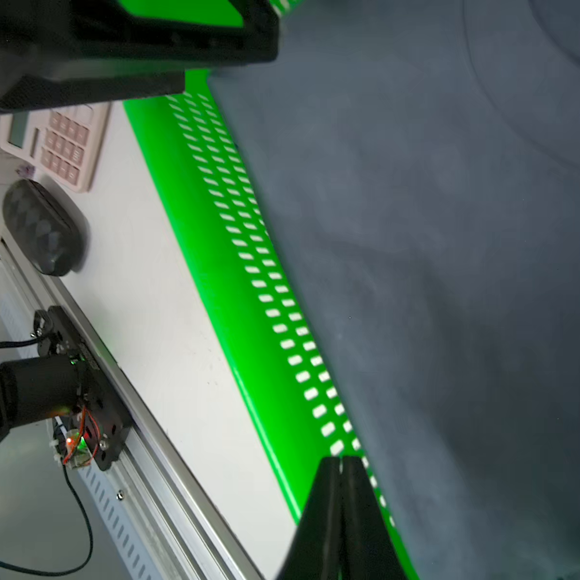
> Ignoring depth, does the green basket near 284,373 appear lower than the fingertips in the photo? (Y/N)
N.
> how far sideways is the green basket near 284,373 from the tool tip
Maybe 2.3 centimeters to the left.
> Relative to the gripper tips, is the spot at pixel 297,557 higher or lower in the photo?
In the photo, the spot at pixel 297,557 appears lower than the gripper tips.
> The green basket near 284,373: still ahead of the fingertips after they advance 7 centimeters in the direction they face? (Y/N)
N
